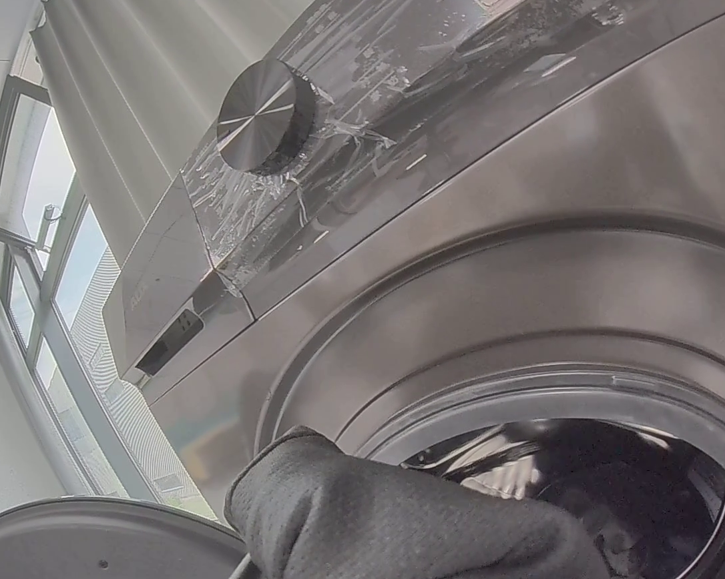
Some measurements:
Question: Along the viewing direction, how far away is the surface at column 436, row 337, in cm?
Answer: The surface at column 436, row 337 lies at roughly 18 centimeters from the camera.

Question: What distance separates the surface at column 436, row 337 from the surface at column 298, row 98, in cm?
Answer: The actual distance between the surface at column 436, row 337 and the surface at column 298, row 98 is close to 13 centimeters.

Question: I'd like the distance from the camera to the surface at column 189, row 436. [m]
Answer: The z-distance from the camera to the surface at column 189, row 436 is 0.28 meters.

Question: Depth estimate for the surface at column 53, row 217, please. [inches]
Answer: The range from the camera to the surface at column 53, row 217 is 67 inches.

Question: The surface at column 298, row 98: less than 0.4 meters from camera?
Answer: yes

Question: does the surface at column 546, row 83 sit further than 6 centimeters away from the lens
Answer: yes

